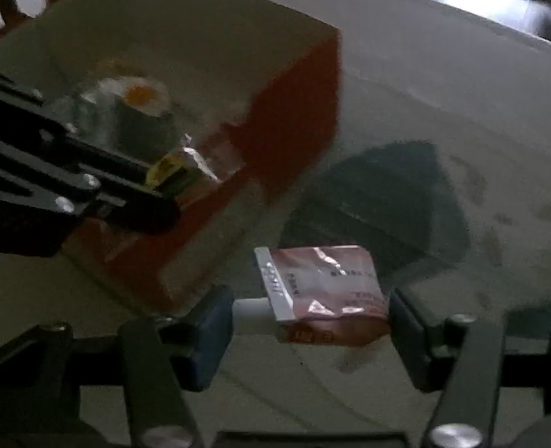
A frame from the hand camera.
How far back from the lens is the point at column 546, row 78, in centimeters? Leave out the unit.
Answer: 44.0
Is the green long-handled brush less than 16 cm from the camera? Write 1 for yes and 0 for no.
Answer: Not in view.
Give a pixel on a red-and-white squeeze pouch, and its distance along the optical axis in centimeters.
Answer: column 324, row 292, 12.6 cm
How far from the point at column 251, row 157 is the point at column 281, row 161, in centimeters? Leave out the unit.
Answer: 4.0
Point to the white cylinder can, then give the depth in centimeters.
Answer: Not visible.
